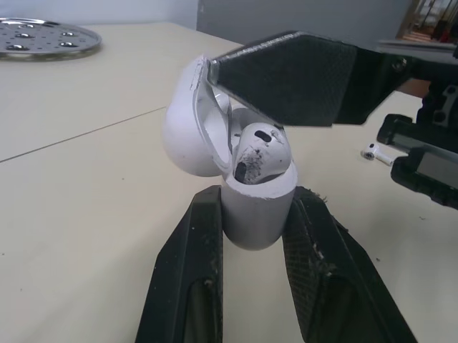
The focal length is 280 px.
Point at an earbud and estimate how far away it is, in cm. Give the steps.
Location: (262, 157)
Edges: (262, 123), (262, 182)
Size in the image = 182 − 123 = 59 px
True size ≈ 1.5 cm
Distance from the camera = focal length × true size ÷ size in the image = 280 × 1.5 ÷ 59 = 7.1 cm
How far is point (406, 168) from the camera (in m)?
0.112
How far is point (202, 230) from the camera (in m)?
0.066
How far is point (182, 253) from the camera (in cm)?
6.3
